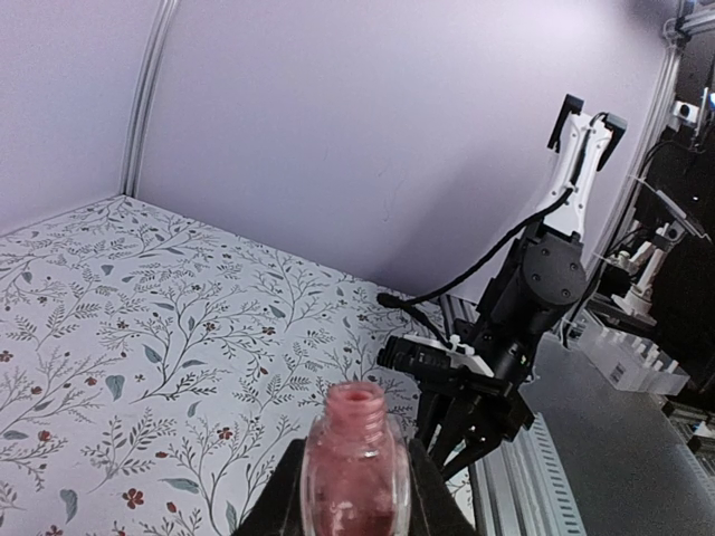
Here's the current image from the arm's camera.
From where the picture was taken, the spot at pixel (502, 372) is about 0.298 metres away.
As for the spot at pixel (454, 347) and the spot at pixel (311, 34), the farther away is the spot at pixel (311, 34).
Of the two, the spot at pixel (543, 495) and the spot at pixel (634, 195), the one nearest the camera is the spot at pixel (543, 495).
